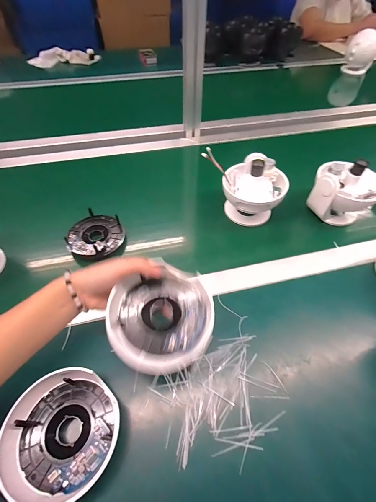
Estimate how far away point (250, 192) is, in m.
0.424
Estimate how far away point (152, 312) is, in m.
0.263
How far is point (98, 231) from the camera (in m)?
0.440
